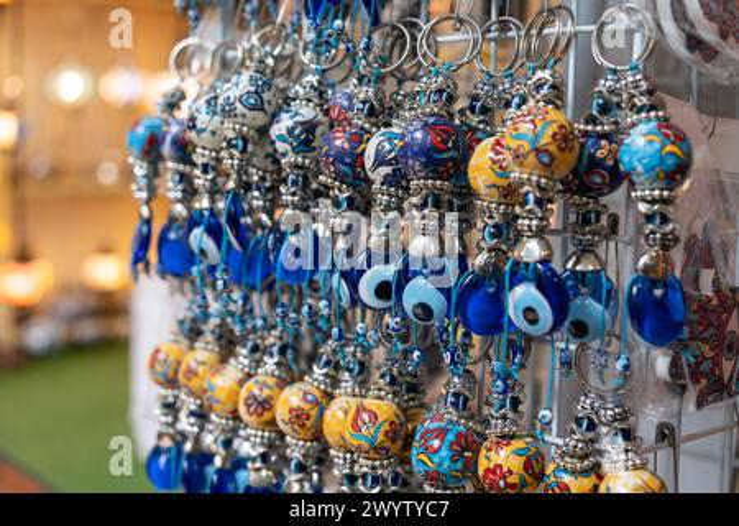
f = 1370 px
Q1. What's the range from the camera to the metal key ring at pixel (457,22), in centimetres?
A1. About 62.9 centimetres.

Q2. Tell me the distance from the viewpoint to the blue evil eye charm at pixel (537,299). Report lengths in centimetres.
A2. I'd estimate 55.7 centimetres.

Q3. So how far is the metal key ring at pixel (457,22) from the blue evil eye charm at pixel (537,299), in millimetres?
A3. Somewhere around 148 millimetres.

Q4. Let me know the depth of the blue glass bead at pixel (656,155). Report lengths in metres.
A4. About 0.541 metres from the camera.

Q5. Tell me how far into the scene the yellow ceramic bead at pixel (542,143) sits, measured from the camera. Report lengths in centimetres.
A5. The camera is 55.1 centimetres from the yellow ceramic bead at pixel (542,143).

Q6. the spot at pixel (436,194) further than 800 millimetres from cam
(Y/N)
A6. N

